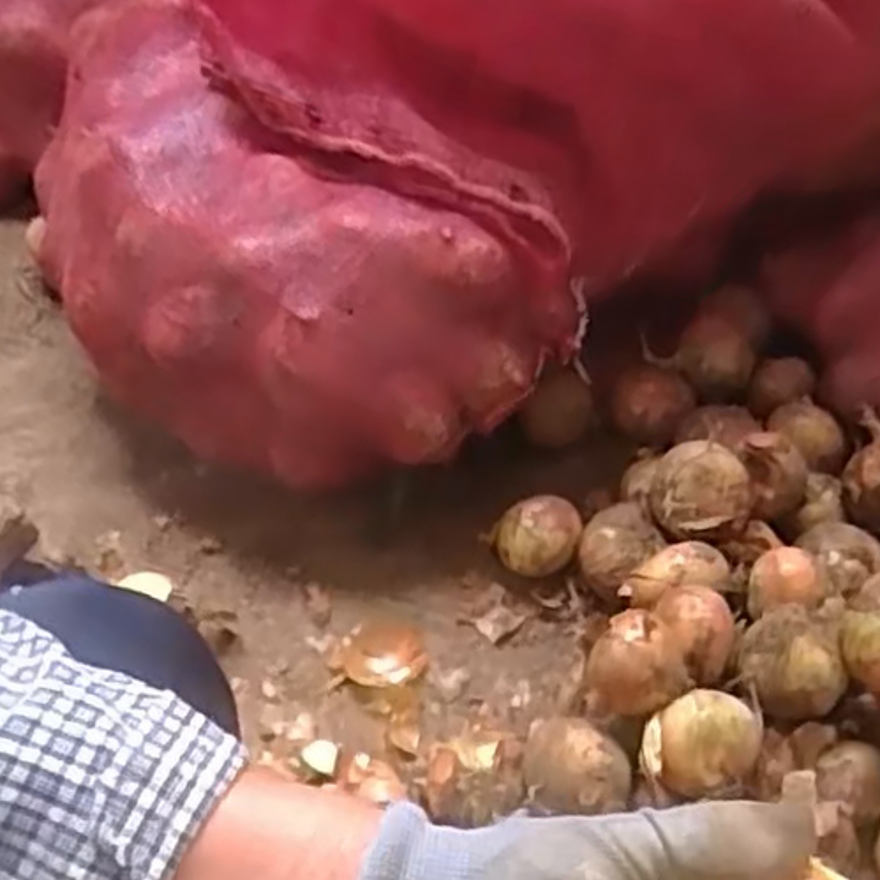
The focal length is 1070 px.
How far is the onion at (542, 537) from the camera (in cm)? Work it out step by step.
Edges: (492, 532), (583, 532)
Actual span: about 8.8 cm
Span in the image = 583 - 492 = 91 px
Depth = focal length * actual span / span in the image = 1070 * 8.8 / 91 = 103.5 cm
